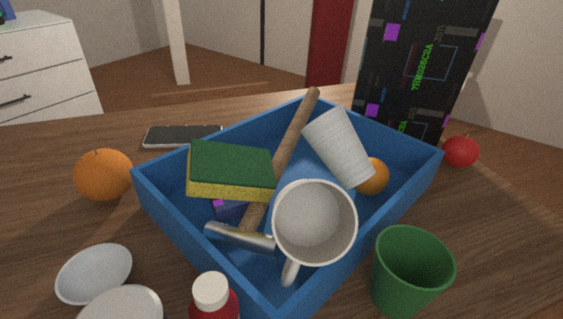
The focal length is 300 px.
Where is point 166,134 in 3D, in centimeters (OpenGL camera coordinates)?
(-23.8, 5.2, -63.1)

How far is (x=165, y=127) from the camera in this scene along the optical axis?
651mm

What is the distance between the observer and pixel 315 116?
0.673 m

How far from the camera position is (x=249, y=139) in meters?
0.583

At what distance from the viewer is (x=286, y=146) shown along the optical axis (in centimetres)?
48.4

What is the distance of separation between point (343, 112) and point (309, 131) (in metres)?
0.057

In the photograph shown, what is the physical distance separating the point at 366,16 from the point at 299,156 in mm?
2446

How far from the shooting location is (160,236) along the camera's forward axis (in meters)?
0.435

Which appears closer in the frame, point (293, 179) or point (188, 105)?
point (293, 179)

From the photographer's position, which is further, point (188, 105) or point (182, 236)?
point (188, 105)

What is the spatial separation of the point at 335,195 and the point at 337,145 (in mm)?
88

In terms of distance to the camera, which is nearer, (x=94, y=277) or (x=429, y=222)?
(x=94, y=277)

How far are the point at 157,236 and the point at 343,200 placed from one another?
0.896ft

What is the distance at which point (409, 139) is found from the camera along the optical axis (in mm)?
537

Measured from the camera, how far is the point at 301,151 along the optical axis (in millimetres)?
613

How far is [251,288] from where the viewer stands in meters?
0.300

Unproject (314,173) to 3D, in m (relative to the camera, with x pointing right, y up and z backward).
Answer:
(0.061, -0.026, -0.560)
